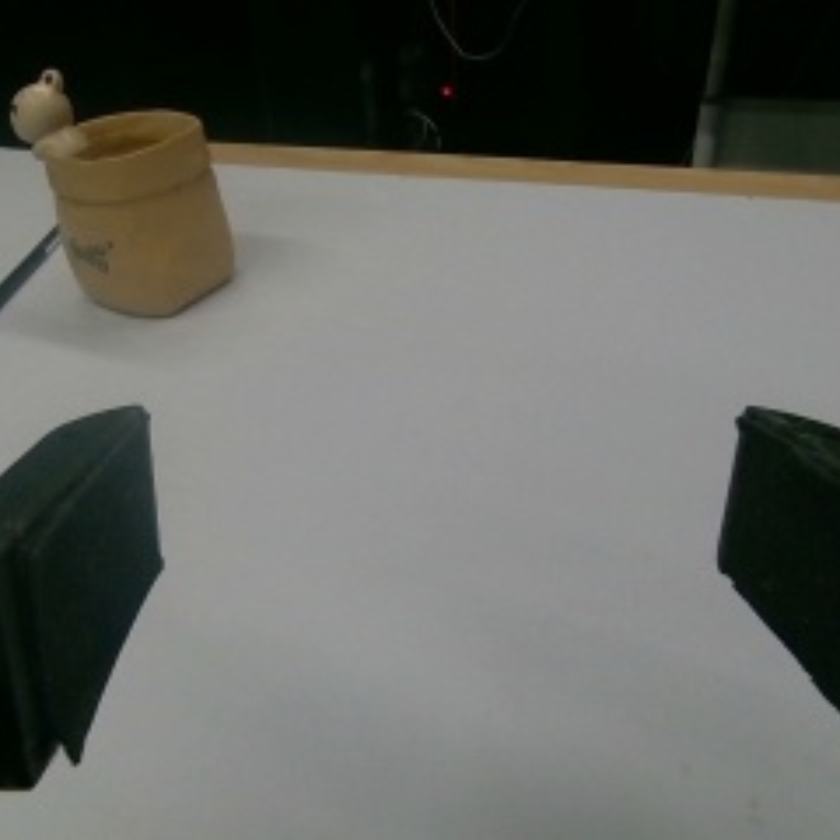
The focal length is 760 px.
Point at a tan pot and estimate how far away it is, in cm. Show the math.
Pixel: (141, 211)
Opposite edges: (60, 235), (217, 195)
Size in pixels = √((217 − 60)² + (235 − 195)²) = 162 px
Real size ≈ 7.5 cm
Depth = focal length × real size / size in pixels = 760 × 7.5 / 162 = 35.2 cm
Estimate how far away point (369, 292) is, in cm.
35.4
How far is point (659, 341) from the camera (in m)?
0.291
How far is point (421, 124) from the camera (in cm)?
190.1
